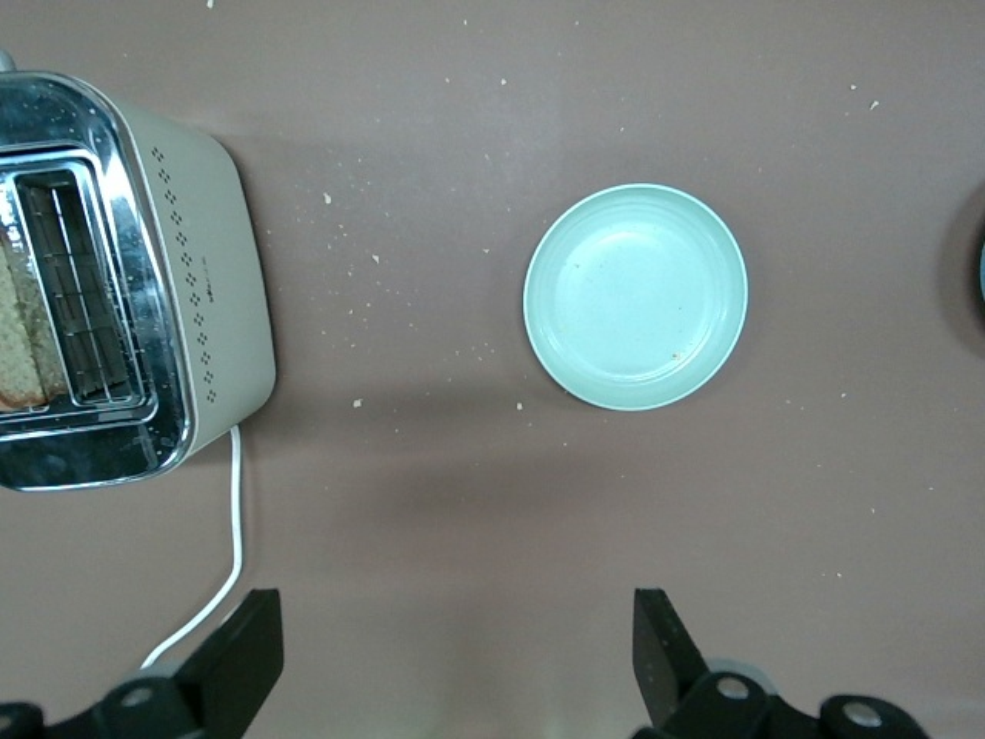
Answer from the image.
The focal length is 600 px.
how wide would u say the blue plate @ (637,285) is 19.7 cm.
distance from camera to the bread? 35.4 cm.
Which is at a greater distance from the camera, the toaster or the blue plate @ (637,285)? The blue plate.
